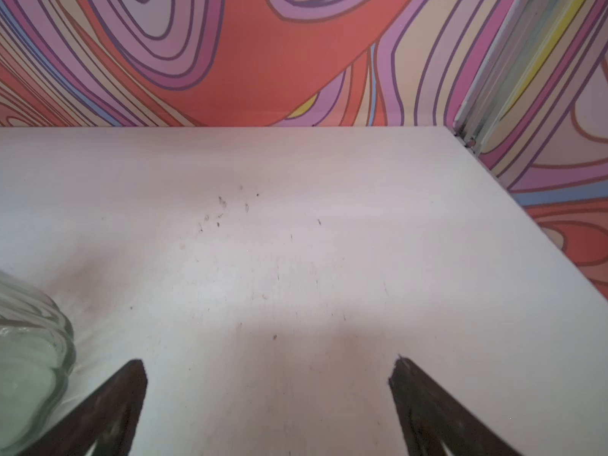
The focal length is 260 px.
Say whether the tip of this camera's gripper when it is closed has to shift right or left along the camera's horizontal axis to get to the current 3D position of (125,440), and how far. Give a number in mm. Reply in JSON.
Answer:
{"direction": "left", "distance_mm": 41}

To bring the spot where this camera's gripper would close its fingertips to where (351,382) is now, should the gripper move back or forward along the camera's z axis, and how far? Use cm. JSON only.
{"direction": "forward", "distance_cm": 6.7}

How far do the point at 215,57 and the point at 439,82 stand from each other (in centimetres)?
31.7

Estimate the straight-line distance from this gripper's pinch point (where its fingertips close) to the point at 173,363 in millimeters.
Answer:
97

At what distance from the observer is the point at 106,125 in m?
0.374

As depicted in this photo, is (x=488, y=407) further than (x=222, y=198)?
No

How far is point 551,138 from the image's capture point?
33.4cm

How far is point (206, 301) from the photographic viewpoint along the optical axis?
0.601 feet

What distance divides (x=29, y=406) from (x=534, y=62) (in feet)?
1.855

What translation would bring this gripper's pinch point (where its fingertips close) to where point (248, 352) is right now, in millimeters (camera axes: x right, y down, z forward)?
(-22, 26, 70)

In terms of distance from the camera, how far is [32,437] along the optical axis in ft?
0.393

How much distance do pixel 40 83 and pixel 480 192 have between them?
0.599 m

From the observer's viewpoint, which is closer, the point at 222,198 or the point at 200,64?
the point at 222,198

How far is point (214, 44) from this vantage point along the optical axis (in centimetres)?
32.7

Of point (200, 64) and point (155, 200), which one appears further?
point (200, 64)

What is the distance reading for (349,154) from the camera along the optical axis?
0.334m

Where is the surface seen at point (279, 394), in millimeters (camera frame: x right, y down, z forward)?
(-15, 93, 151)

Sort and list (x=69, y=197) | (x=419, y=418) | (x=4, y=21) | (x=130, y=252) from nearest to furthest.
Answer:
(x=419, y=418) < (x=130, y=252) < (x=69, y=197) < (x=4, y=21)

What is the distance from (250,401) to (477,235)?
233mm

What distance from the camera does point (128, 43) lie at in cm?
31.1

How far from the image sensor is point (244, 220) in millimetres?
241

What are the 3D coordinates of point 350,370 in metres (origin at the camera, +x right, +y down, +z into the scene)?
(0.028, 0.083, 0.165)

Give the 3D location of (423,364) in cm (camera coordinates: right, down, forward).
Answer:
(7.4, 8.1, 17.4)

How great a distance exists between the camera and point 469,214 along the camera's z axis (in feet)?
0.905

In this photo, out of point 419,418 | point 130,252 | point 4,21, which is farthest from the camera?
point 4,21

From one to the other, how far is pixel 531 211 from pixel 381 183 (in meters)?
0.206

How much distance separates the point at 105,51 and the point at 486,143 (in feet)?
1.841
